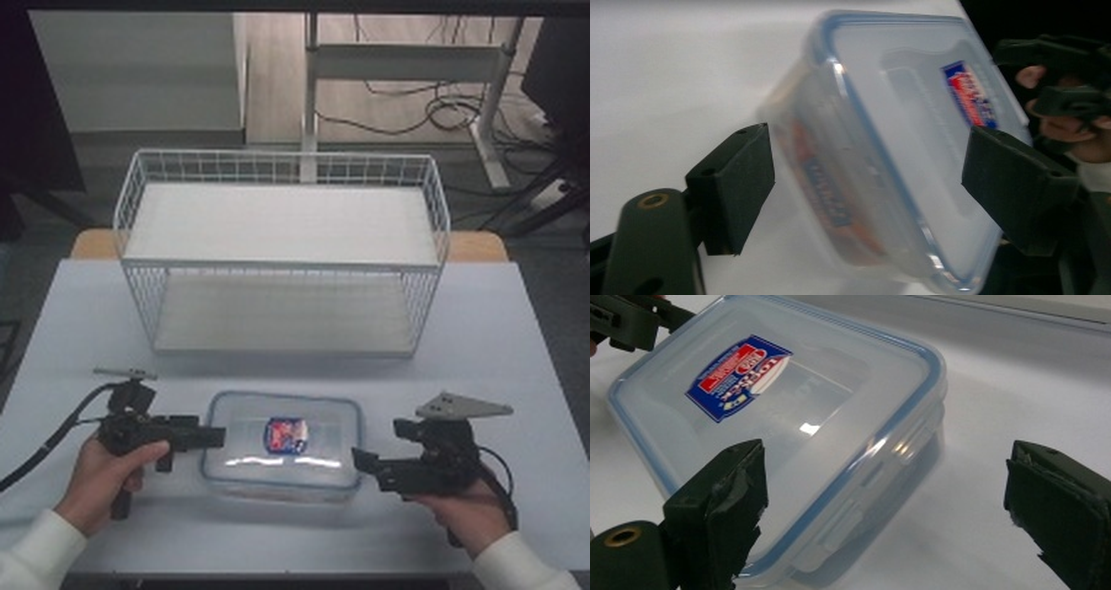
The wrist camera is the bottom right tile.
pixel (850, 367) distance from lens ... 15 cm.
pixel (1105, 451) depth from viewpoint ... 16 cm.
pixel (1099, 454) depth estimate ... 16 cm.
camera-to-pixel (1028, 296) distance ... 21 cm.
